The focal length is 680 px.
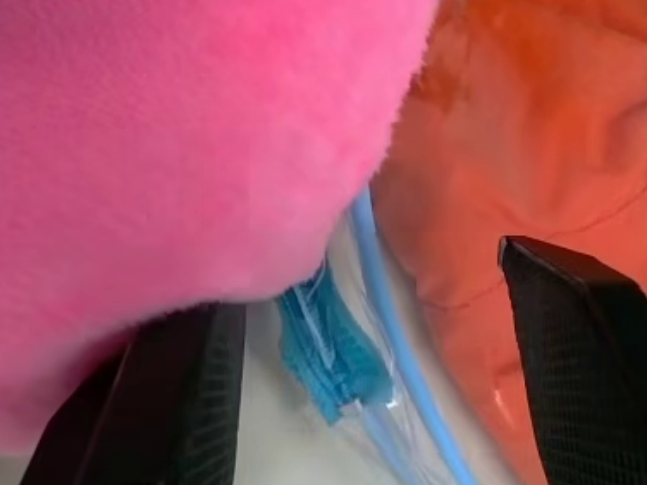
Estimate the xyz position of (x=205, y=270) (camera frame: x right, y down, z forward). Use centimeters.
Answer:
(-1.2, 0.3, 7.0)

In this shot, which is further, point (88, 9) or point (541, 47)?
point (541, 47)

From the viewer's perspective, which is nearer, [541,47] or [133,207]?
[133,207]

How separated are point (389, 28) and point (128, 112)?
1.22 inches

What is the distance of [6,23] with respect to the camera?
0.199ft

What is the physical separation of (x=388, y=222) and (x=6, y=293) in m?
0.11

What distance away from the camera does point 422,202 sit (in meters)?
0.17

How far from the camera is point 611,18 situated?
20.2cm

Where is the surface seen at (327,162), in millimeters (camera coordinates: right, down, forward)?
(0, -8, 70)

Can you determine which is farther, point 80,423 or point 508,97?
point 508,97

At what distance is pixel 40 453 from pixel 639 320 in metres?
0.06

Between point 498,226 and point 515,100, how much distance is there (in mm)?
37

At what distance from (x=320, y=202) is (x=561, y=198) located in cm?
12.9

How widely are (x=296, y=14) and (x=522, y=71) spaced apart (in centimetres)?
13.7

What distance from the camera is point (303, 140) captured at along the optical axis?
0.07 metres

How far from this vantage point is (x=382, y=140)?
7.9cm

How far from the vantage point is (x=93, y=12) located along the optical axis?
6.1 centimetres

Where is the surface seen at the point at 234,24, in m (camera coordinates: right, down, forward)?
(-0.008, -0.020, 0.063)

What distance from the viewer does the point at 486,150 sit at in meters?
0.18

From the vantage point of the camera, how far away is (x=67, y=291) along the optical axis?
0.07 meters

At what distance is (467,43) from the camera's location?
181 mm
